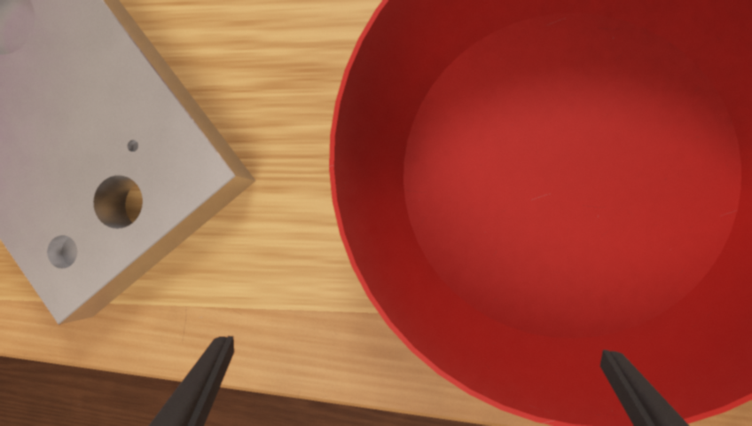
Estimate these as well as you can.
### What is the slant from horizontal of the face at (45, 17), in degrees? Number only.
0

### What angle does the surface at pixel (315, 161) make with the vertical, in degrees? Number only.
90

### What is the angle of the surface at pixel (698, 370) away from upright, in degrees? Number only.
9

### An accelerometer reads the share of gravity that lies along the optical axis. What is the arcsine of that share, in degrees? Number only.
81

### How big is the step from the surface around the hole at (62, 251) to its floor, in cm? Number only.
1

